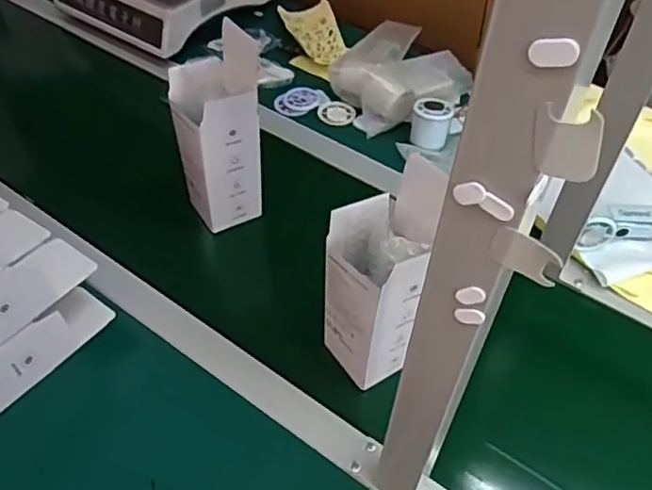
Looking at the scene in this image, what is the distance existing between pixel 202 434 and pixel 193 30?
25.54 inches

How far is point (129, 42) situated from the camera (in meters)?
1.048

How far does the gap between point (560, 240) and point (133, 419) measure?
510mm

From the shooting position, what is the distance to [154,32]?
3.264ft

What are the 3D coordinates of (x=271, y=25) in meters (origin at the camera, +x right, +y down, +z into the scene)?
(-0.098, -0.395, 1.111)

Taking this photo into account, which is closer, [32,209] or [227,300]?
[32,209]

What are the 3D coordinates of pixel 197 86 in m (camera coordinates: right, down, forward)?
(-0.142, -0.175, 0.681)

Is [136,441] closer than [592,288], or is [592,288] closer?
[136,441]

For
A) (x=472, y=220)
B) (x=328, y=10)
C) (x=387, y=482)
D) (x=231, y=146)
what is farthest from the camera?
(x=328, y=10)

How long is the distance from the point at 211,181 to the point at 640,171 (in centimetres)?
57.8

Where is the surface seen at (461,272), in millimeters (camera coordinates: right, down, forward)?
(71, 15, 324)

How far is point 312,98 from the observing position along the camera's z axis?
3.150 feet

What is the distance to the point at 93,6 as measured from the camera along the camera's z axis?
104.4cm

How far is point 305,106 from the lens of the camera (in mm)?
950

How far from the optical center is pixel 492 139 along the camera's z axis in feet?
0.857

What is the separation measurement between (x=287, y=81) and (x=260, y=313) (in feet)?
1.220

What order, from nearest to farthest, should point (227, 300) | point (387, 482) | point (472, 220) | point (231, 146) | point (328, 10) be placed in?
point (472, 220), point (387, 482), point (231, 146), point (227, 300), point (328, 10)

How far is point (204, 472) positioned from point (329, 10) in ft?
2.679

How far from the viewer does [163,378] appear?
685 mm

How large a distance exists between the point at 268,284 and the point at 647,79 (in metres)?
0.590

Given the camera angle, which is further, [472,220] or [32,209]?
[32,209]

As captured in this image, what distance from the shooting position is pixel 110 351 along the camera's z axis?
663 mm

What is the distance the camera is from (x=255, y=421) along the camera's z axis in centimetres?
74.5
